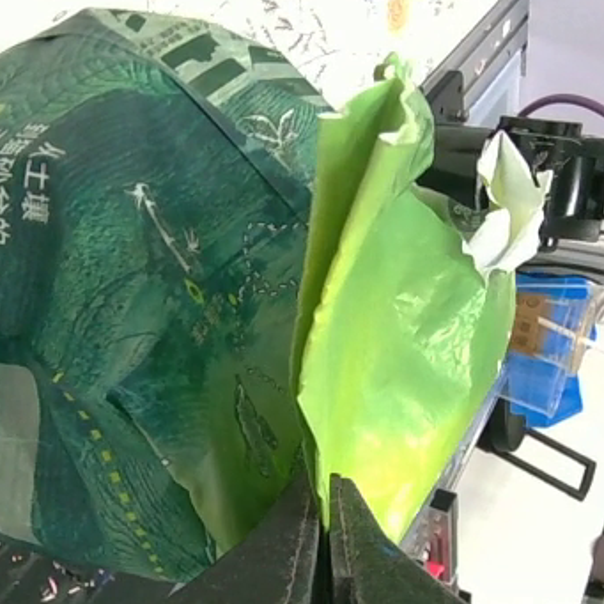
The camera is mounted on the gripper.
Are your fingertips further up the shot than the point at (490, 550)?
yes
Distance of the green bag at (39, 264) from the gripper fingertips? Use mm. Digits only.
75
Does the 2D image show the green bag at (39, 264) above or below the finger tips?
above
